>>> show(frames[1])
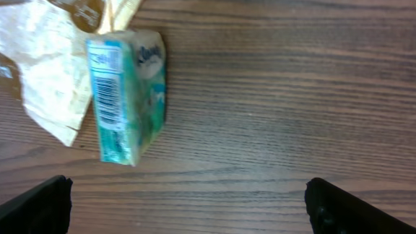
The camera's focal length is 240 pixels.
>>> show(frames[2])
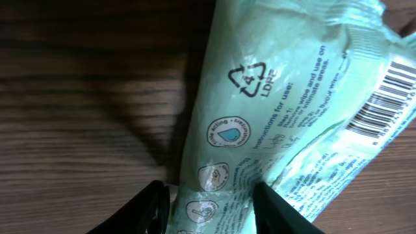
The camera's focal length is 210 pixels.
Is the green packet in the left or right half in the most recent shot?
Right

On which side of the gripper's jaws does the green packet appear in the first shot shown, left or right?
Left

